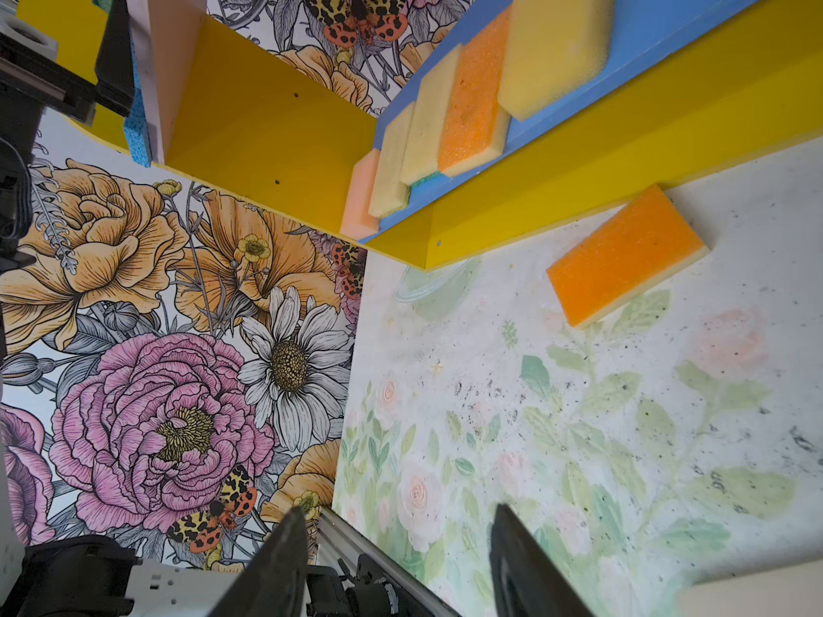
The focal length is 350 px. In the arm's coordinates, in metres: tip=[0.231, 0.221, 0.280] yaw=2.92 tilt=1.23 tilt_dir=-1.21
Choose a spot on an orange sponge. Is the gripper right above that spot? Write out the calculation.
Orange sponge: at (625, 256)
Where the gripper would land: (736, 506)
Error right in the picture: about -0.010 m
Error up in the picture: about 0.186 m
Picture right, in the arm's axes = (cos(yaw), sin(yaw)) = (cos(2.92), sin(2.92)) = (-0.976, 0.220)
Picture up, in the arm's axes = (-sin(yaw), cos(yaw)) = (-0.220, -0.976)
Move = error right * picture right + error up * picture up = -0.010 * (-0.976, 0.220) + 0.186 * (-0.220, -0.976) = (-0.031, -0.184) m
New position = tip + move = (0.231, 0.221) + (-0.031, -0.184) = (0.200, 0.037) m
Distance to move = sqrt((-0.031)^2 + (-0.184)^2) = 0.187 m
Lined up (within 0.02 m)? 0.187 >= 0.02, so no
